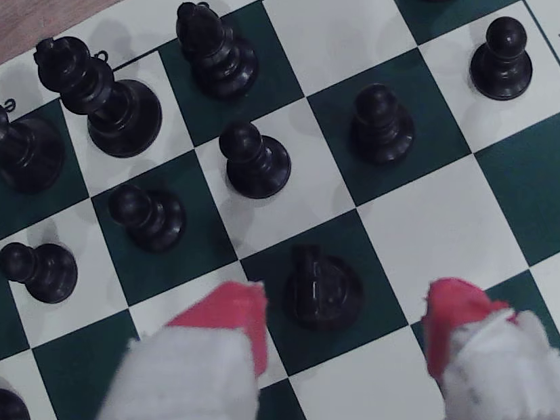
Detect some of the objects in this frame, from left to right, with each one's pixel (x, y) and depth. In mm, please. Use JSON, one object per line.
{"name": "black chess pawn", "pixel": [124, 117], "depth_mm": 245}
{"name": "black chess pawn", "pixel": [154, 220], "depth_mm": 236}
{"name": "black chess pawn", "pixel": [224, 65], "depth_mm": 244}
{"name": "black chess pawn", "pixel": [259, 166], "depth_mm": 237}
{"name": "black chess pawn", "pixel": [322, 292], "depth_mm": 216}
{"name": "black chess pawn", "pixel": [382, 130], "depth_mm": 230}
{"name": "black chess pawn", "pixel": [501, 68], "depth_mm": 238}

